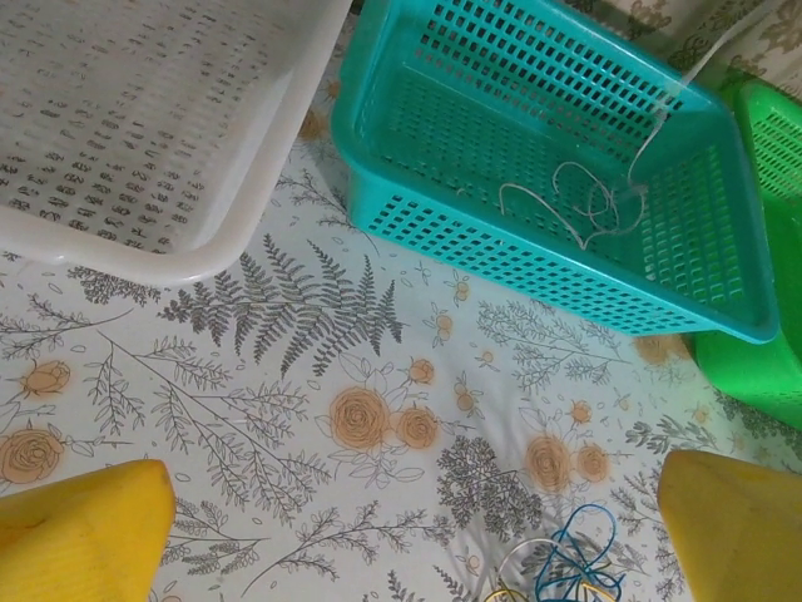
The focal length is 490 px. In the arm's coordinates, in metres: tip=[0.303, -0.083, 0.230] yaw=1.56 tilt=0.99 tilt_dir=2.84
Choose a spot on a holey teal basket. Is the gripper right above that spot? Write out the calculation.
Holey teal basket: pixel (469, 97)
Spot straight below the gripper: (258, 526)
Error right in the image: about 0.146 m
Error up in the image: about 0.378 m
Image right, in the arm's axes = (cos(yaw), sin(yaw)) = (cos(1.56), sin(1.56)) = (0.011, 1.000)
Image up, in the arm's axes = (-sin(yaw), cos(yaw)) = (-1.000, 0.011)
Move = error right * image right + error up * image up = 0.146 * (0.011, 1.000) + 0.378 * (-1.000, 0.011) = (-0.376, 0.150) m
New position = tip + move = (0.303, -0.083) + (-0.376, 0.150) = (-0.073, 0.067) m
Distance to move = sqrt((-0.376)^2 + 0.150^2) = 0.405 m
Lined up (within 0.02 m)? 0.405 >= 0.02, so no
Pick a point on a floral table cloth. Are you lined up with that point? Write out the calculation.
Floral table cloth: pixel (366, 417)
Spot straight below the gripper: (258, 526)
Error right in the image: about 0.060 m
Error up in the image: about 0.066 m
Image right, in the arm's axes = (cos(yaw), sin(yaw)) = (cos(1.56), sin(1.56)) = (0.011, 1.000)
Image up, in the arm's axes = (-sin(yaw), cos(yaw)) = (-1.000, 0.011)
Move = error right * image right + error up * image up = 0.060 * (0.011, 1.000) + 0.066 * (-1.000, 0.011) = (-0.065, 0.061) m
New position = tip + move = (0.303, -0.083) + (-0.065, 0.061) = (0.238, -0.022) m
Distance to move = sqrt((-0.065)^2 + 0.061^2) = 0.089 m
Lined up (within 0.02 m)? 0.089 >= 0.02, so no
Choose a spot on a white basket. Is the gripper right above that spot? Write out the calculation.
White basket: pixel (152, 113)
Spot straight below the gripper: (258, 526)
Error right in the image: about -0.108 m
Error up in the image: about 0.258 m
Image right, in the arm's axes = (cos(yaw), sin(yaw)) = (cos(1.56), sin(1.56)) = (0.011, 1.000)
Image up, in the arm's axes = (-sin(yaw), cos(yaw)) = (-1.000, 0.011)
Move = error right * image right + error up * image up = -0.108 * (0.011, 1.000) + 0.258 * (-1.000, 0.011) = (-0.259, -0.105) m
New position = tip + move = (0.303, -0.083) + (-0.259, -0.105) = (0.044, -0.188) m
Distance to move = sqrt((-0.259)^2 + (-0.105)^2) = 0.279 m
Lined up (within 0.02 m)? 0.279 >= 0.02, so no
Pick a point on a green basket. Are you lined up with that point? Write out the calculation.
Green basket: pixel (761, 375)
Spot straight below the gripper: (258, 526)
Error right in the image: about 0.373 m
Error up in the image: about 0.112 m
Image right, in the arm's axes = (cos(yaw), sin(yaw)) = (cos(1.56), sin(1.56)) = (0.011, 1.000)
Image up, in the arm's axes = (-sin(yaw), cos(yaw)) = (-1.000, 0.011)
Move = error right * image right + error up * image up = 0.373 * (0.011, 1.000) + 0.112 * (-1.000, 0.011) = (-0.108, 0.374) m
New position = tip + move = (0.303, -0.083) + (-0.108, 0.374) = (0.195, 0.291) m
Distance to move = sqrt((-0.108)^2 + 0.374^2) = 0.389 m
Lined up (within 0.02 m)? 0.389 >= 0.02, so no
